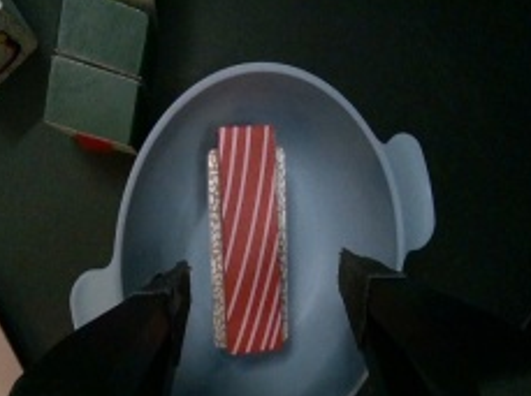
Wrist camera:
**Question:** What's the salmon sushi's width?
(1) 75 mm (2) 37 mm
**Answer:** 2

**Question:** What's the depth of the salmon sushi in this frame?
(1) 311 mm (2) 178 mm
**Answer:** 2

